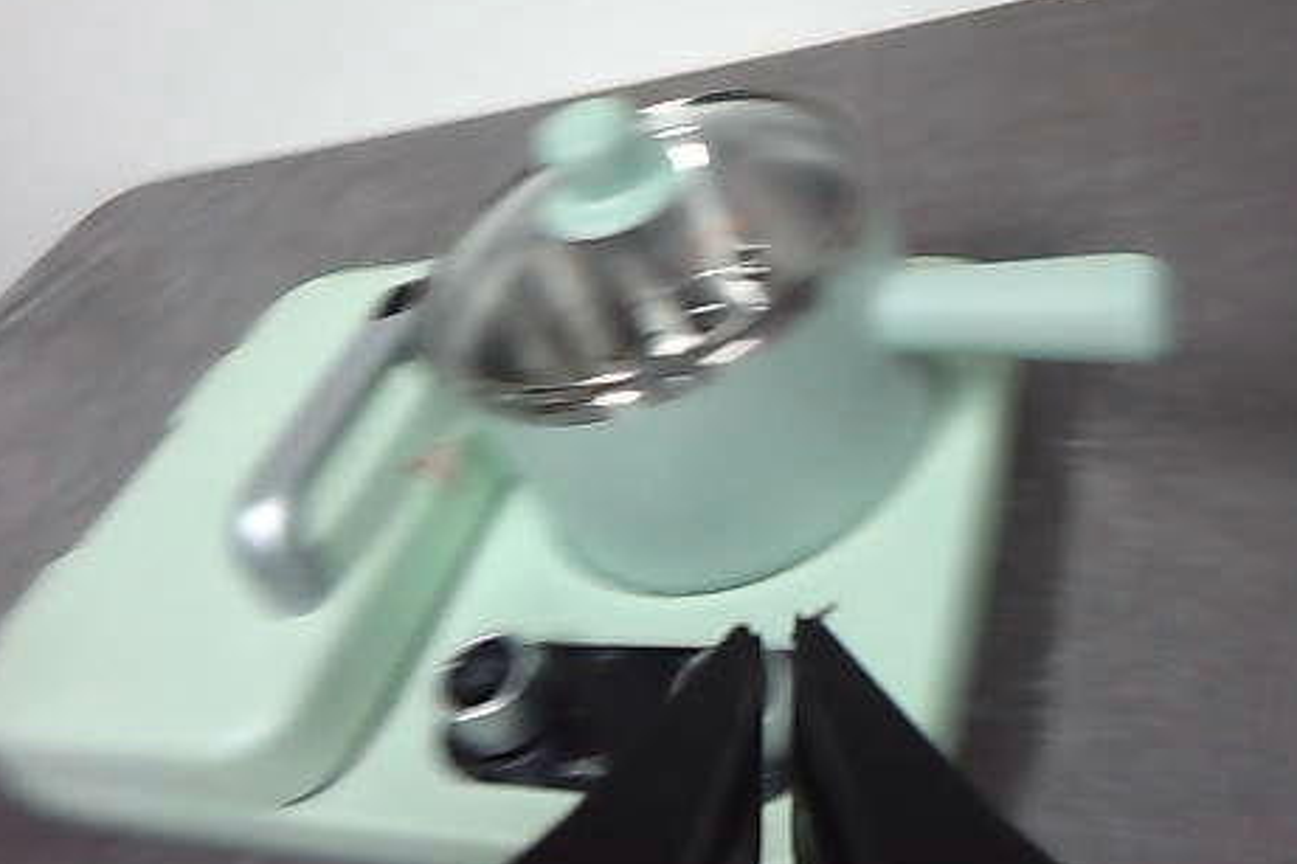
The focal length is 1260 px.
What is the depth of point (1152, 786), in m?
0.364
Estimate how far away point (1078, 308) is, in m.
0.350
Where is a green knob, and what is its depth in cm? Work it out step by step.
Pixel: (614, 170)
Opposite edges: (577, 102), (621, 232)
Apparent span = sqrt((621 - 577)^2 + (232 - 102)^2) = 137 px
Real span: about 4.3 cm
Depth = focal length * real span / apparent span = 1260 * 4.3 / 137 = 39.5 cm
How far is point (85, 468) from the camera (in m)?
0.724
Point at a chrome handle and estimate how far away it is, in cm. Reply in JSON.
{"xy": [271, 536], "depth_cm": 40.2}
